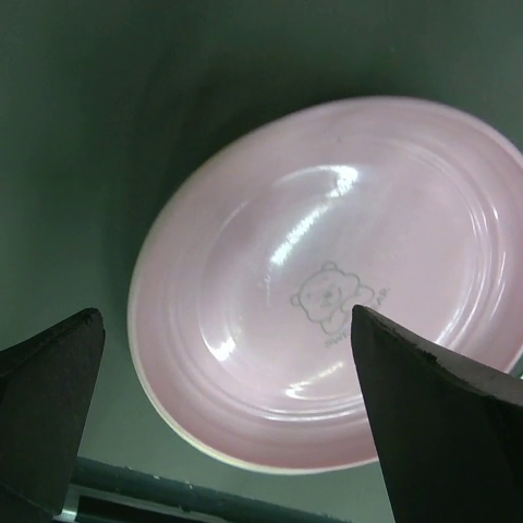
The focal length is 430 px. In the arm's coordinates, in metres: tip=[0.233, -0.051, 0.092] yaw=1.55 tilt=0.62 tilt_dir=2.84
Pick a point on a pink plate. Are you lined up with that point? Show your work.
Pink plate: pixel (394, 206)
Where the gripper would land if lowered vertically: (204, 273)
Error right in the picture ≈ 0.093 m
Error up in the picture ≈ 0.028 m
Picture right, in the arm's axes = (cos(yaw), sin(yaw)) = (cos(1.55), sin(1.55)) = (0.021, 1.000)
Picture up, in the arm's axes = (-sin(yaw), cos(yaw)) = (-1.000, 0.021)
Move = error right × picture right + error up × picture up = 0.093 × (0.021, 1.000) + 0.028 × (-1.000, 0.021) = (-0.026, 0.094) m
Target = tip + move = (0.233, -0.051) + (-0.026, 0.094) = (0.207, 0.043) m
Length of the move = √((-0.026)² + 0.094²) = 0.098 m
Lined up (within 0.02 m)? 0.098 ≥ 0.02, so no
